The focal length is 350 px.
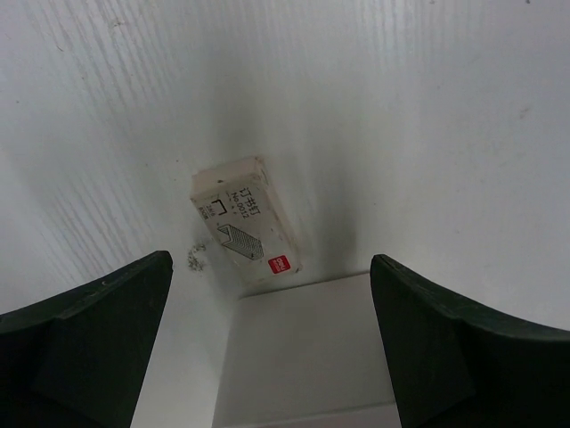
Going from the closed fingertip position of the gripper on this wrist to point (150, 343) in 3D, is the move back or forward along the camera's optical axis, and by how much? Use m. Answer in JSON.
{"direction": "back", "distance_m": 0.021}

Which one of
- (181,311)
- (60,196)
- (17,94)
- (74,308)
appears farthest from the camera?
(181,311)

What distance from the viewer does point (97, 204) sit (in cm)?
15.6

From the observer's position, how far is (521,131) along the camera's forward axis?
0.469 feet

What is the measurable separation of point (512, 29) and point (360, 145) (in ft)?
0.216

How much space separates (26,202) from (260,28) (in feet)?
0.418

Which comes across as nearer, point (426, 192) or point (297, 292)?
point (426, 192)

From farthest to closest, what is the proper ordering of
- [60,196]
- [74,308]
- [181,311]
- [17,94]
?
[181,311]
[60,196]
[17,94]
[74,308]

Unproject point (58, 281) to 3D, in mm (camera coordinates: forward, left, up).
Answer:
(180, 117, -32)

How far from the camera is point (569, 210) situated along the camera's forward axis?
0.165 metres

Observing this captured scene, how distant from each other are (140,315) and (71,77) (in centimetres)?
9.1

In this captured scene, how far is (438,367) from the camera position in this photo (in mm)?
84

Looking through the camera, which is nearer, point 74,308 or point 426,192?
point 74,308

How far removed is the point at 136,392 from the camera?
4.58 inches

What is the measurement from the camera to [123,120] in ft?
0.448

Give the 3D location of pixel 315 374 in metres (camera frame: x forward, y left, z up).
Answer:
(0.137, -0.014, -0.062)

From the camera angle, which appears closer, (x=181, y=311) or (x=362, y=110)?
(x=362, y=110)

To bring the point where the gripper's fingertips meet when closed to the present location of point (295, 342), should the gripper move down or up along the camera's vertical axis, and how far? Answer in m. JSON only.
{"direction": "down", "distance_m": 0.037}

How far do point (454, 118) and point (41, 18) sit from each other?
0.511ft

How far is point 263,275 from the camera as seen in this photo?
0.527ft

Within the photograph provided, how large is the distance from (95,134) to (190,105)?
4.1 centimetres

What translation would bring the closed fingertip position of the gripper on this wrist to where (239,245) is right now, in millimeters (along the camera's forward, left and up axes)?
(2, 13, 6)

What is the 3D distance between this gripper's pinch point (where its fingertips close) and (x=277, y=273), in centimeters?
1.4

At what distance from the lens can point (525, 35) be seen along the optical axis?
0.124 m

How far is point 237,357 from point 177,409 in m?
0.132

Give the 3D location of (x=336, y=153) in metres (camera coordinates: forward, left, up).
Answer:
(0.146, -0.023, 0.027)

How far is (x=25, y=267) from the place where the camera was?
0.574ft
